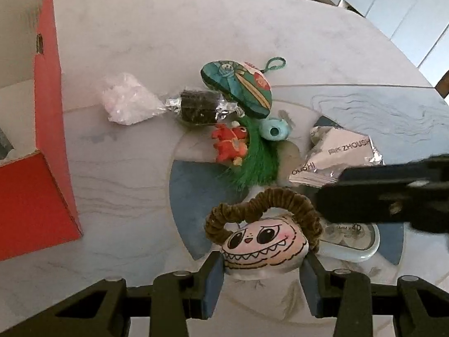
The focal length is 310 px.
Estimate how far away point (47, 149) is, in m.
0.140
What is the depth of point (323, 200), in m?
0.136
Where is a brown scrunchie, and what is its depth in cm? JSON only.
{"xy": [265, 204], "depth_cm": 16.1}
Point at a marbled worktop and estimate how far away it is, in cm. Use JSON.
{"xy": [141, 41], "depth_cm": 34.2}
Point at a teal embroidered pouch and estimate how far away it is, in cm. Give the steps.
Pixel: (238, 86)
Edges: (202, 68), (270, 89)
Span in the image = sqrt((270 - 202)^2 + (89 - 68)^2) = 71 px
Actual span: about 7.2 cm
Distance = focal length * actual span / span in the image = 310 * 7.2 / 71 = 31.4 cm
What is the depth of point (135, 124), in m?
0.273
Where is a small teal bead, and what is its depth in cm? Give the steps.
Pixel: (275, 128)
Edges: (259, 131), (291, 127)
Span in the image = sqrt((291 - 259)^2 + (131 - 127)^2) = 32 px
Actual span: about 3.0 cm
Distance = focal length * actual span / span in the image = 310 * 3.0 / 32 = 29.1 cm
